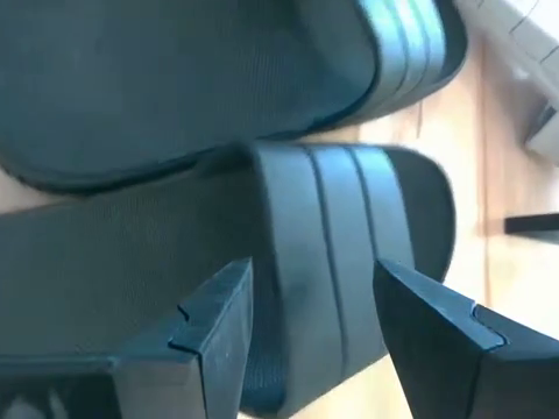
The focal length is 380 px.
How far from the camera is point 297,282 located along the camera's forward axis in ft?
0.370

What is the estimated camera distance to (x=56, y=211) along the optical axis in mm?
122

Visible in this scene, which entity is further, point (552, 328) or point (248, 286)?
point (552, 328)

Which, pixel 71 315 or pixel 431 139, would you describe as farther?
pixel 431 139

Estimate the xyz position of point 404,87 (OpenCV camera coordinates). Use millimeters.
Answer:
(54, -53, 163)

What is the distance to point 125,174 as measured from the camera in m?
0.132

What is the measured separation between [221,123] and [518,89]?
0.241 m

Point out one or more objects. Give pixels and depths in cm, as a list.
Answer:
- black slide (302, 233): 11.7 cm

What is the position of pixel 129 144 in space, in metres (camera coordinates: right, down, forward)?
(-0.052, -0.023, 0.133)

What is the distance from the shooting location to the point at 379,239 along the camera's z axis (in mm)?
137

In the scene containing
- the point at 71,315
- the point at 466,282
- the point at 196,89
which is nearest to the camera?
the point at 71,315

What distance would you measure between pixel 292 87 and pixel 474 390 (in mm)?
132

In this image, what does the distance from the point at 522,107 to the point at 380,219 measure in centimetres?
20.9

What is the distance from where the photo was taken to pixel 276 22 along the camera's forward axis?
0.521ft

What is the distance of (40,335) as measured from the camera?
116mm

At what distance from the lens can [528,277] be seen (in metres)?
0.246

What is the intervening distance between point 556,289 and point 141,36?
294mm

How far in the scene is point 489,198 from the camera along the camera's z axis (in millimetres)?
243
